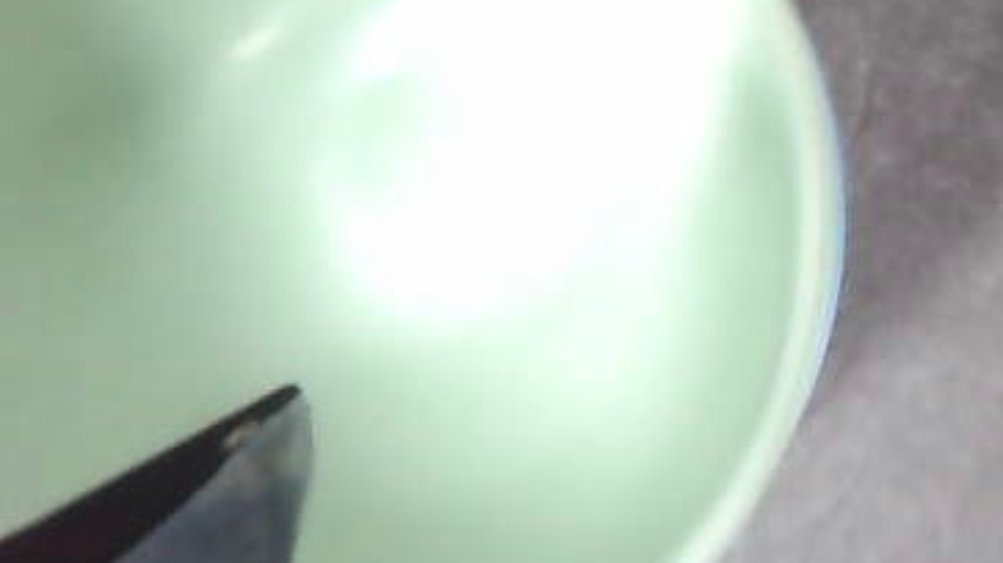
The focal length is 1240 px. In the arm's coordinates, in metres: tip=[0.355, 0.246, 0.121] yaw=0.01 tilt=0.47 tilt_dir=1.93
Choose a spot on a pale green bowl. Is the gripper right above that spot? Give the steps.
Pale green bowl: pixel (344, 59)
Going straight down, the gripper lands at: (739, 376)
Error right in the picture ≈ -0.081 m
Error up in the picture ≈ 0.055 m
Picture right, in the arm's axes = (cos(yaw), sin(yaw)) = (cos(0.01), sin(0.01)) = (1.000, 0.010)
Picture up, in the arm's axes = (-sin(yaw), cos(yaw)) = (-0.010, 1.000)
Move = error right · picture right + error up · picture up = -0.081 · (1.000, 0.010) + 0.055 · (-0.010, 1.000) = (-0.082, 0.054) m
New position = tip + move = (0.355, 0.246) + (-0.082, 0.054) = (0.273, 0.300) m
Distance to move = √((-0.082)² + 0.054²) = 0.098 m
Lined up (within 0.02 m)? 0.098 ≥ 0.02, so no
